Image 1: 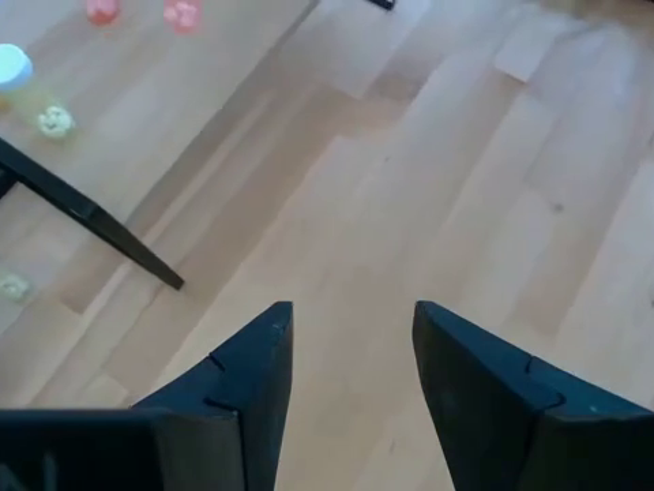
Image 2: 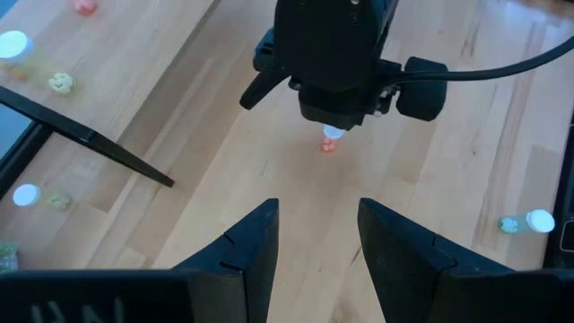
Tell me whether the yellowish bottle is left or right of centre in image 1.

left

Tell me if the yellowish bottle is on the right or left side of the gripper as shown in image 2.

left

